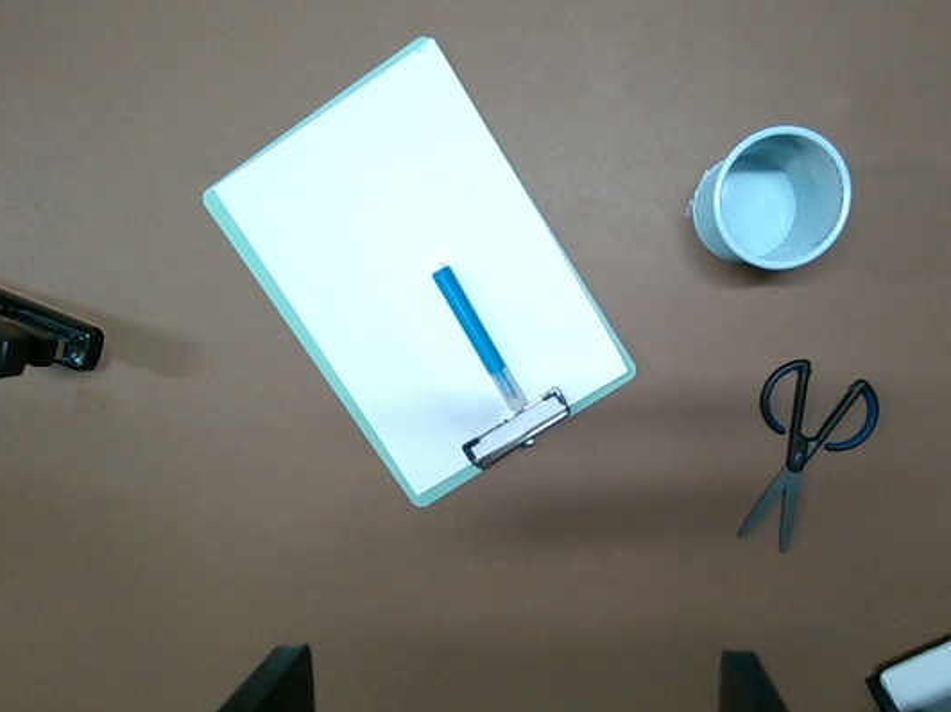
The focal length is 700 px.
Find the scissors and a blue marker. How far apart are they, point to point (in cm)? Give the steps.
Scissors: at (785, 485), depth: about 58.4 cm
Blue marker: at (446, 279), depth: about 54.3 cm
Gap in the image plane: about 32.4 cm
Depth gap = 58.4 - 54.3 = 4.1 cm
Distance = sqrt(gap in the image plane^2 + depth gap^2) = sqrt(32.4^2 + 4.1^2) = 32.7 cm
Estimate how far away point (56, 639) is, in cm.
62.5
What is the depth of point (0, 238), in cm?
55.9
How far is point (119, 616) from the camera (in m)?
0.619
